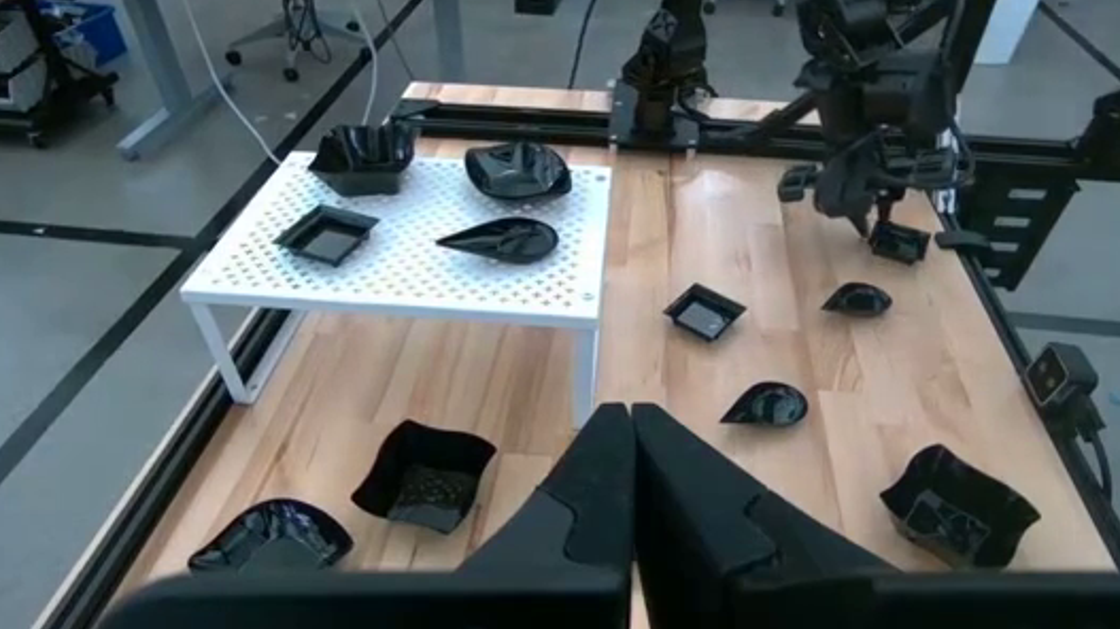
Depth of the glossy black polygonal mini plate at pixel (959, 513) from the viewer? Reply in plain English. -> Measured from the camera, the glossy black polygonal mini plate at pixel (959, 513) is 0.506m away.
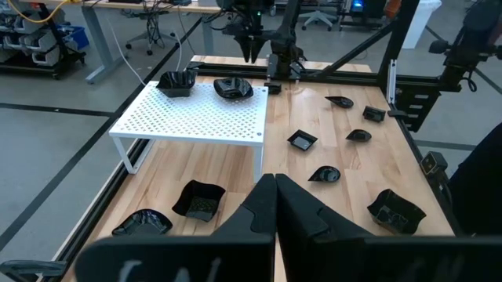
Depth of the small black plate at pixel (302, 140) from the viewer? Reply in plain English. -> Measured from the camera, the small black plate at pixel (302, 140) is 0.700m away.
